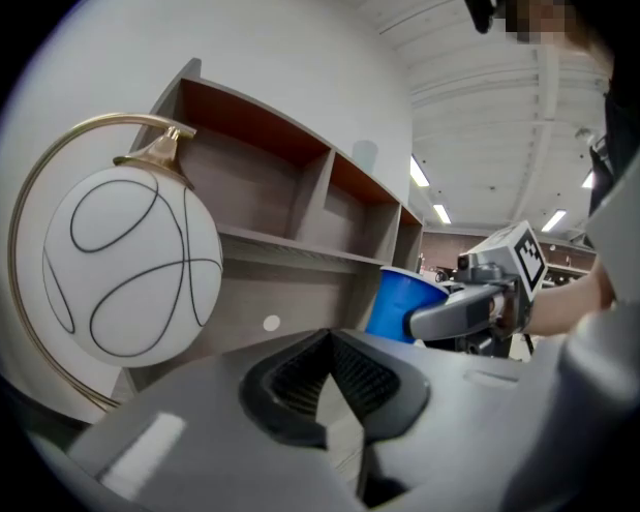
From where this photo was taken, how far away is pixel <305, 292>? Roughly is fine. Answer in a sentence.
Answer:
It's about 0.45 m away.
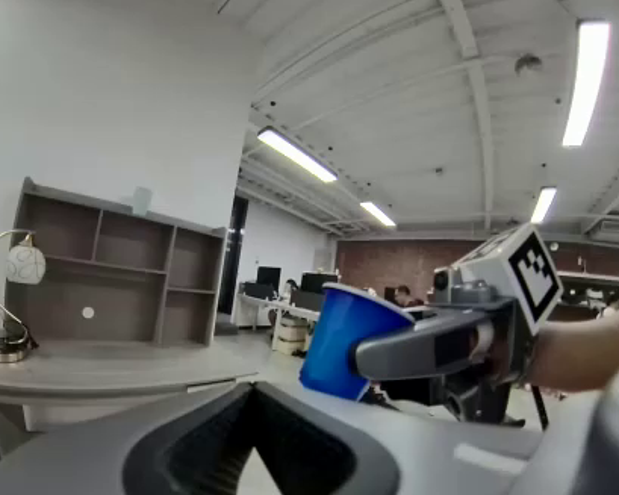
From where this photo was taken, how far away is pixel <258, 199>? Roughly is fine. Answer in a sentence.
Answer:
It's about 4.33 m away.
